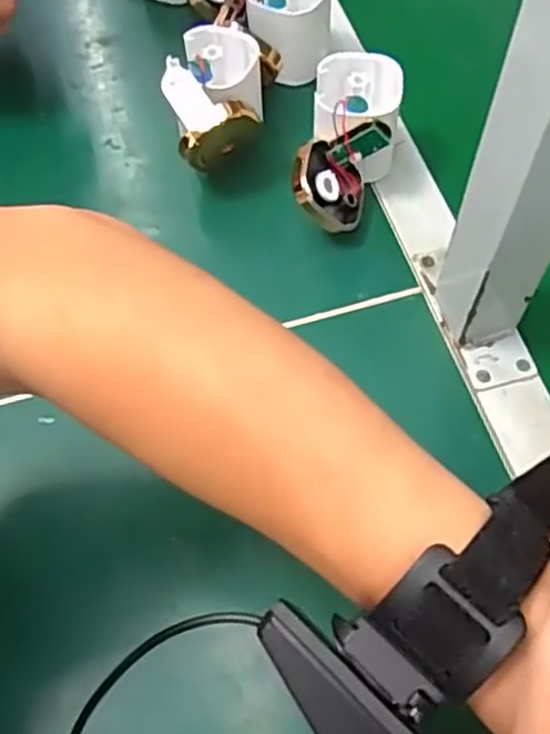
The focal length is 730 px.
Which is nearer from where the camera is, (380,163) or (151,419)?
(151,419)

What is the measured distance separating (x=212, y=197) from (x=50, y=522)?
0.782 ft

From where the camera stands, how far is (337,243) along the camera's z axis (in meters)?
0.470

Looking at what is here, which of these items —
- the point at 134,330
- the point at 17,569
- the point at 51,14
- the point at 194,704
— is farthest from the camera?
the point at 51,14

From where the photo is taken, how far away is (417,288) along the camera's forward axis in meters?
0.452

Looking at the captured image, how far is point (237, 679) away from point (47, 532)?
4.92 inches

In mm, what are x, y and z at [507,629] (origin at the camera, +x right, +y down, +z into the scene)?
(65, 73, 205)

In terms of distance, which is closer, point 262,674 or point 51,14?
point 262,674

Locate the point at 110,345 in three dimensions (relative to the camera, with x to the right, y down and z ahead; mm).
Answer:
(-51, -7, 227)

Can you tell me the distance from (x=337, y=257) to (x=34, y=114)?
280mm

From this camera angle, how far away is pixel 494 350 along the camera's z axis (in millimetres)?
431

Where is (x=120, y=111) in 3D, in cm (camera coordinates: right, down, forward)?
(-11.4, -18.8, 53.1)

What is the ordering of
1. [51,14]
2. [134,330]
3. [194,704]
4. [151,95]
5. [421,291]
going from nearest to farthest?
[134,330], [194,704], [421,291], [151,95], [51,14]

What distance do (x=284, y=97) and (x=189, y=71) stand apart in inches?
4.18

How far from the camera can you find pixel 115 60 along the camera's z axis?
55.9 centimetres

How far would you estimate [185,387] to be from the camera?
0.737 ft

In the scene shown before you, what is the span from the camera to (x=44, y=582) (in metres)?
0.391

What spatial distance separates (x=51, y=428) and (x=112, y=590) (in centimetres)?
9.6

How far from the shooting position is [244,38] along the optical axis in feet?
1.572

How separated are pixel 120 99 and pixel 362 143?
0.202 metres

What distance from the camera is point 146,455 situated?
24.7 centimetres

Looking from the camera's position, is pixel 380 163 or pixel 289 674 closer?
pixel 289 674

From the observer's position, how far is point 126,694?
0.355 m
